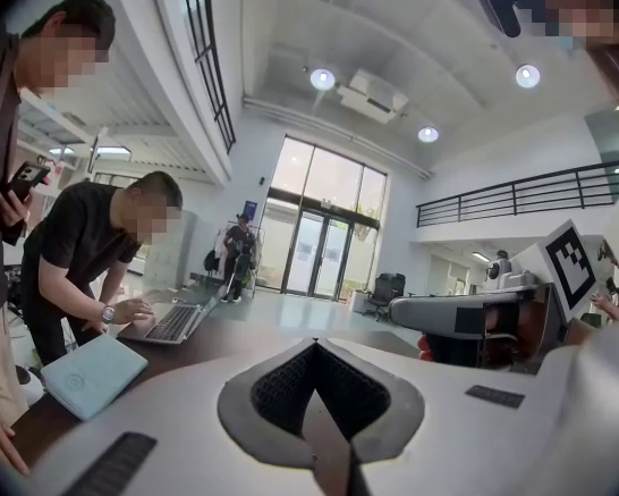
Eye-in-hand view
How much distance separates the camera from the spot at <439, 355>? In feet, please. Digits only. 0.4
Does the spot at <192, 245> lie beyond 6 feet of the camera? yes
Tell me which of the spot at <354, 101> and the spot at <443, 192> is more distant from the lens. spot at <443, 192>
Let me check the distance from the spot at <439, 355> to the spot at <251, 161>. In feet, please. Digits only. 14.8
